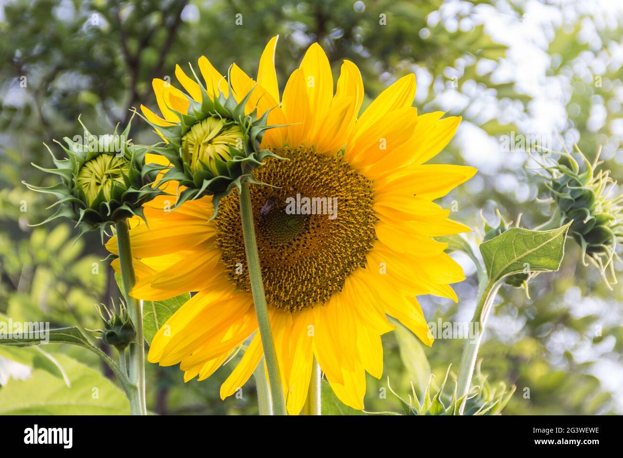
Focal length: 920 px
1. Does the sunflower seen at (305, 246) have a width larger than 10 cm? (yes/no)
Yes
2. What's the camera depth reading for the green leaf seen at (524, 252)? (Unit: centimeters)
52.8
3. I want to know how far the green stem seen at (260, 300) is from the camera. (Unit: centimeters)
44.6
